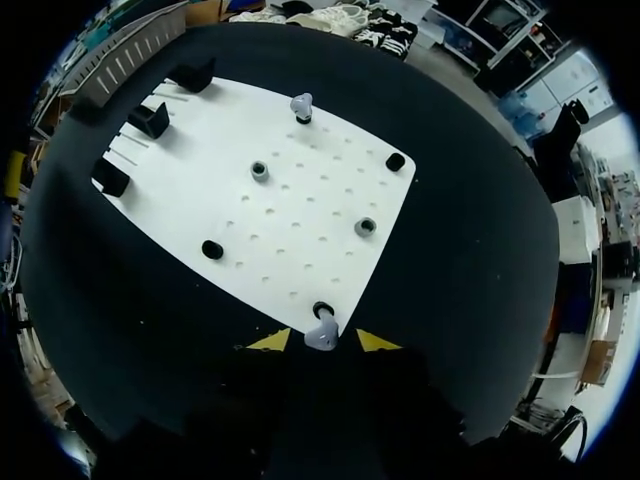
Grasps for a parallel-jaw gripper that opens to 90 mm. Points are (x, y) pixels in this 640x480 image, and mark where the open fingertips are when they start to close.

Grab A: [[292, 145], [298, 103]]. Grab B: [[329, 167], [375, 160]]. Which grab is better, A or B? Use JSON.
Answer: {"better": "A", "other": "misses"}

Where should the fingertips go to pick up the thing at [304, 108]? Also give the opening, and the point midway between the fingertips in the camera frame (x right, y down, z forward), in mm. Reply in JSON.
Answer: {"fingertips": [[275, 123], [324, 125]], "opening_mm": 37, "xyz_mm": [-18, -95, 136]}

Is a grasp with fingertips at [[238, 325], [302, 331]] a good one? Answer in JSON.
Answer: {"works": false, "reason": "finger_hits_object"}

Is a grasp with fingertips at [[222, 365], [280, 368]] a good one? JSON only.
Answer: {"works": false, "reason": "misses"}

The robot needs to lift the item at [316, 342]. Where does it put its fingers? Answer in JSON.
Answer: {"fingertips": [[285, 316], [349, 321]]}

